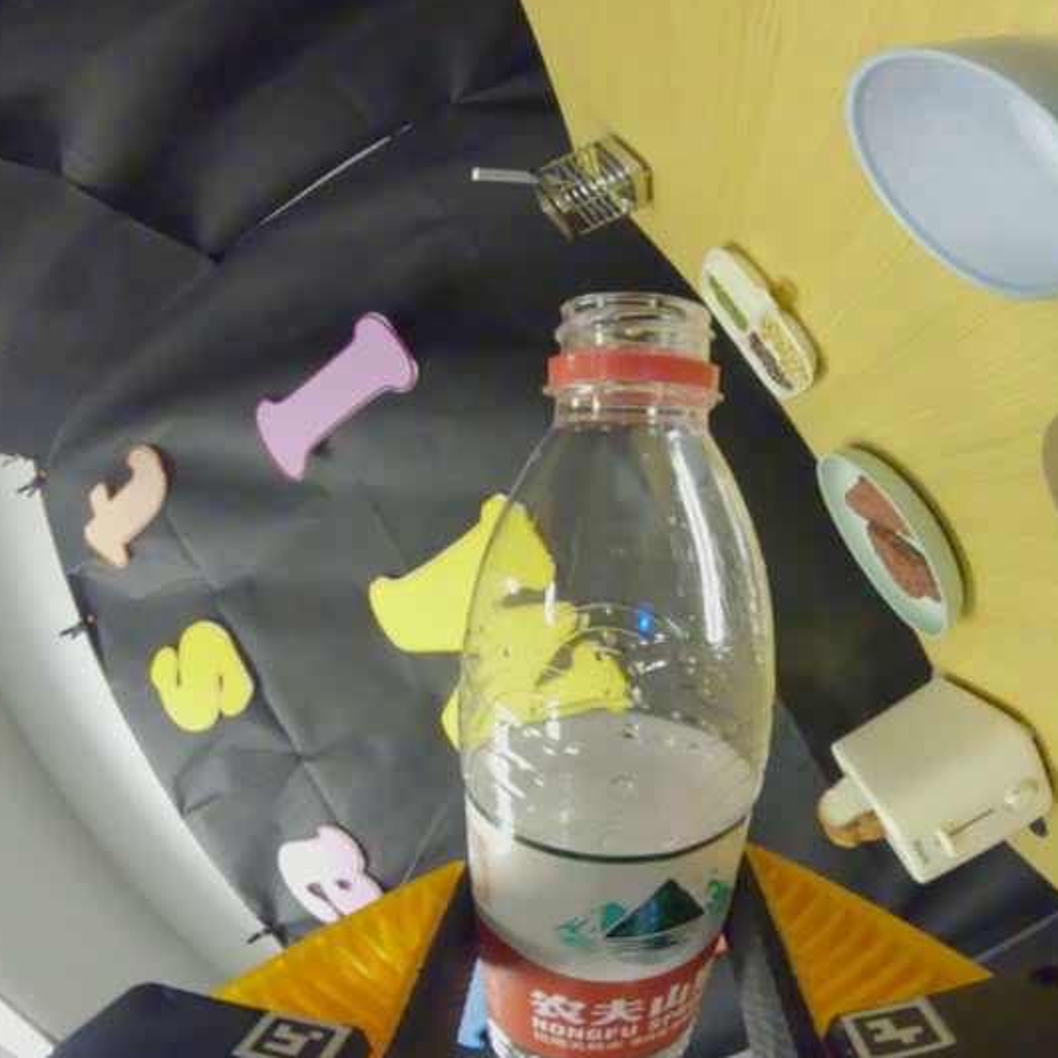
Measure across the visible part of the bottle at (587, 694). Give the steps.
True span ~ 5.1 cm
Endpoints: (462, 694), (772, 694)
Span in the image = 772 - 462 = 310 px
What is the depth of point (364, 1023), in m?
0.07
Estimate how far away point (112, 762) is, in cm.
133.7
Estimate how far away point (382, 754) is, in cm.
96.2
